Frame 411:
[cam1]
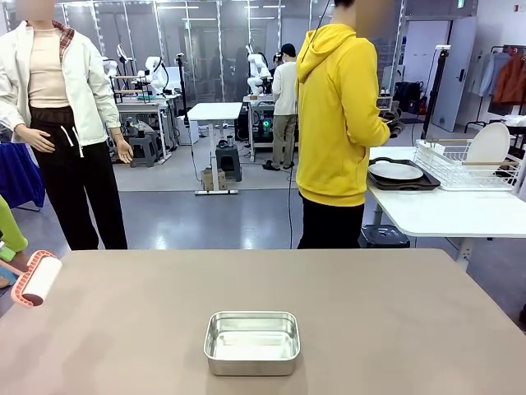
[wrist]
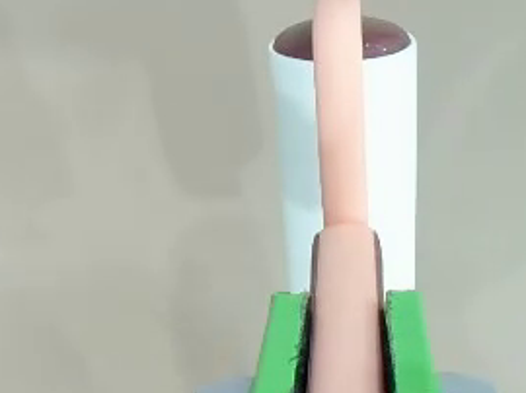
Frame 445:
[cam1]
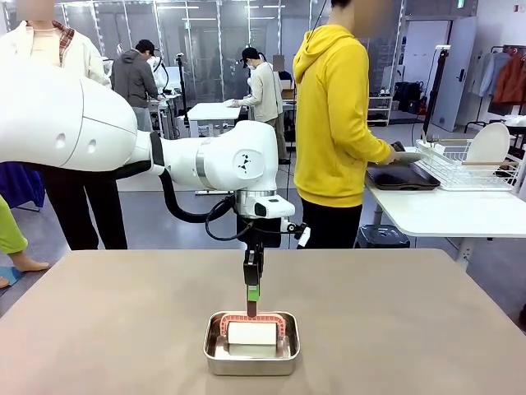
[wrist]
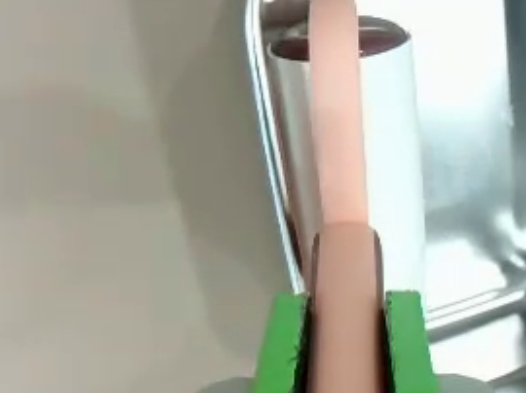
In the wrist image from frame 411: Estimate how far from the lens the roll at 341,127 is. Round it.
17 centimeters.

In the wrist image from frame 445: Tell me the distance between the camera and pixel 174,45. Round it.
22 centimeters.

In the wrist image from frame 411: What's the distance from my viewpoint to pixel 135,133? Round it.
32 centimeters.

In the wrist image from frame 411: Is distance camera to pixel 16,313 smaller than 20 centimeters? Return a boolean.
False

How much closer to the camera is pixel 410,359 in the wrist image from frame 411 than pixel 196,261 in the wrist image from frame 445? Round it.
12 centimeters.

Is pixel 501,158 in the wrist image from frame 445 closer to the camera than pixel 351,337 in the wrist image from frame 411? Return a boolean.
False

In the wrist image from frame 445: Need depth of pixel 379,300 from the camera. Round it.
14 centimeters.

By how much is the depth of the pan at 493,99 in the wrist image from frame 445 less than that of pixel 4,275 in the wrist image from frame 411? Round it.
6 centimeters.

